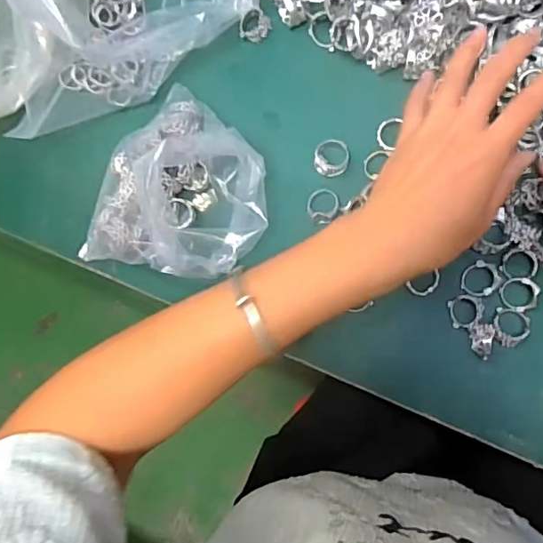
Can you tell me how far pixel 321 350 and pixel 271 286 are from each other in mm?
92

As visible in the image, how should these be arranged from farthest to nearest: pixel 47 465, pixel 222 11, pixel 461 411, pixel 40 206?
1. pixel 40 206
2. pixel 222 11
3. pixel 461 411
4. pixel 47 465

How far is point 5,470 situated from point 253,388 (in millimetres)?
1056

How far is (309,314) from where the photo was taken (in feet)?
0.956

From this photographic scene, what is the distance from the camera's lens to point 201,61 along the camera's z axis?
1.360 ft

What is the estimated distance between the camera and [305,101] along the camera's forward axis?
0.393 metres

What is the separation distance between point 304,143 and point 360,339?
148 millimetres

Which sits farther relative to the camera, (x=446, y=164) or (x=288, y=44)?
(x=288, y=44)

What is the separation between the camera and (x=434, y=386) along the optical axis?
34.5 centimetres

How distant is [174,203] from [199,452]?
93.9cm

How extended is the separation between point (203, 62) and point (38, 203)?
0.164 m

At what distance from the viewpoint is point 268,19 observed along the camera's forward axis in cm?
40.0

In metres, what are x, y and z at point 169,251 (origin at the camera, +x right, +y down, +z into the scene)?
(-0.059, -0.011, 0.337)

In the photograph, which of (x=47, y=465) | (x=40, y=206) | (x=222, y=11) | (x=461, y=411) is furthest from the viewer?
(x=40, y=206)

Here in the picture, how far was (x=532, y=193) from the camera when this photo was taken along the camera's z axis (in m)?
0.322

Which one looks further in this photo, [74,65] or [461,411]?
[74,65]

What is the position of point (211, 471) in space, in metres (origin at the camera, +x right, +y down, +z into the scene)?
(-0.126, 0.456, 1.214)

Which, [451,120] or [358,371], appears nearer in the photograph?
[451,120]

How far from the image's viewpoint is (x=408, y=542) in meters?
0.247

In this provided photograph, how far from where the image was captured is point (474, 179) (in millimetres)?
268

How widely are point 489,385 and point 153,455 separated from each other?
95.4 cm

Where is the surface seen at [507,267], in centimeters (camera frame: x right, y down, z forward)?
(16.1, -0.2, 33.9)

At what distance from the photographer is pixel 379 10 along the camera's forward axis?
35.3cm
